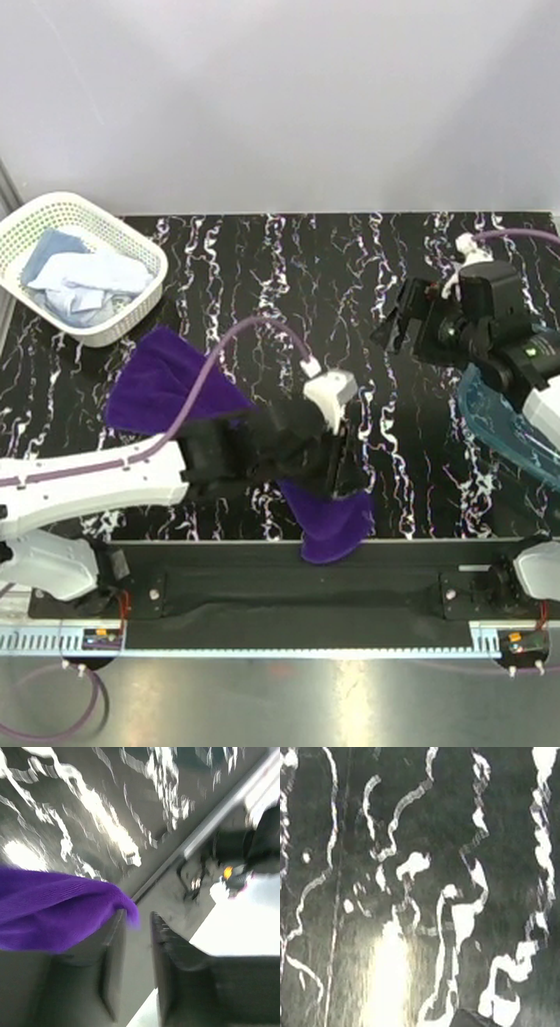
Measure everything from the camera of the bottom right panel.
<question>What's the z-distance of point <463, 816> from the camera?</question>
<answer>It's 14.0 inches away.</answer>
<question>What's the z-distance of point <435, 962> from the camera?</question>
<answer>It's 14.0 inches away.</answer>
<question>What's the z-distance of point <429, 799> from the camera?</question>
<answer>It's 14.3 inches away.</answer>
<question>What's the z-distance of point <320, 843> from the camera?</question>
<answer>It's 15.2 inches away.</answer>
